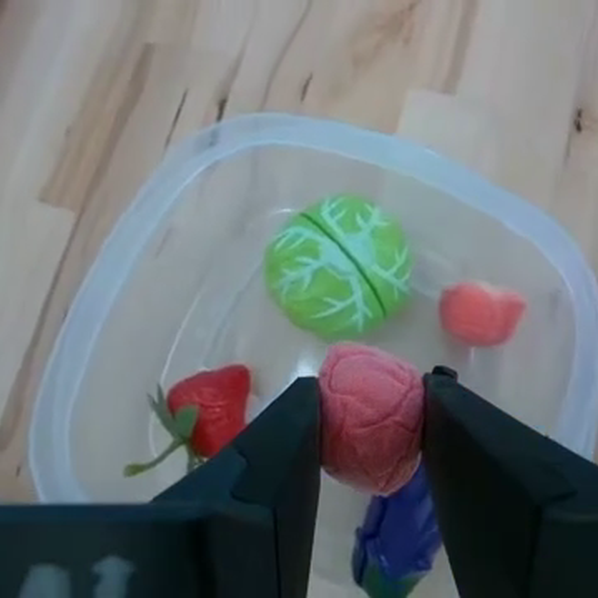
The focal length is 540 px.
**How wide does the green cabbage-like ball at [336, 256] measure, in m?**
roughly 0.048 m

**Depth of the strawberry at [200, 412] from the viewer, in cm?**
roughly 18.6 cm

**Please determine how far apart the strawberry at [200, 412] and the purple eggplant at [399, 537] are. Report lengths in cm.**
roughly 7.8 cm

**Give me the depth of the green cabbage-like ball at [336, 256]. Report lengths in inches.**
roughly 6.9 in

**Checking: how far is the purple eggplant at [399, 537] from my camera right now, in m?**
roughly 0.173 m

